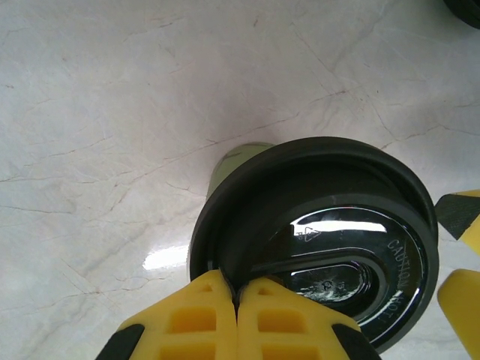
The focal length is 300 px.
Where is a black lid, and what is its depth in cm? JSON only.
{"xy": [329, 225], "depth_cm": 8.4}
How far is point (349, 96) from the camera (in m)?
0.208
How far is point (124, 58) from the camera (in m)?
0.185
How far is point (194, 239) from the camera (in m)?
0.095
